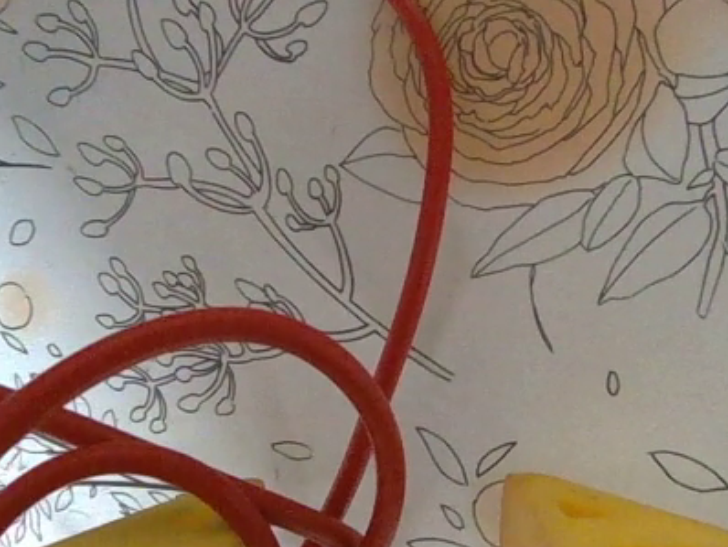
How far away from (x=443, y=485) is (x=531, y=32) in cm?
6.5

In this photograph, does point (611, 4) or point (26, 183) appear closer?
point (611, 4)

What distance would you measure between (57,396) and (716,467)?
0.262 ft

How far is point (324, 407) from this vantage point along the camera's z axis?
4.38 inches

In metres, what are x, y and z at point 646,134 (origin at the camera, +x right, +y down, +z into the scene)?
(0.036, -0.018, 0.090)

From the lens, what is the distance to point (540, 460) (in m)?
0.10

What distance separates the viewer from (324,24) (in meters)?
0.10

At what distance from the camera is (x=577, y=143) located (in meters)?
0.09

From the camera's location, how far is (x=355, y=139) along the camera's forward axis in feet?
0.34

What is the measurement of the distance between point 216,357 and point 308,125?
4.0 centimetres

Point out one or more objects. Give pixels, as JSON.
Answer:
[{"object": "red cable", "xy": [436, 169]}]

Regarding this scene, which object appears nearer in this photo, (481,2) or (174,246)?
(481,2)

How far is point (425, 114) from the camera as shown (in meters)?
0.10

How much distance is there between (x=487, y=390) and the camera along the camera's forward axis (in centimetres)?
10.2

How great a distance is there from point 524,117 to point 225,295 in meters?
0.05

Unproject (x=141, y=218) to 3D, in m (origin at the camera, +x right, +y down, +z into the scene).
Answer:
(-0.037, -0.009, 0.118)

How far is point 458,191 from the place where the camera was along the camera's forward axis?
0.10 metres

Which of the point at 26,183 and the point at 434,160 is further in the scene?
the point at 26,183
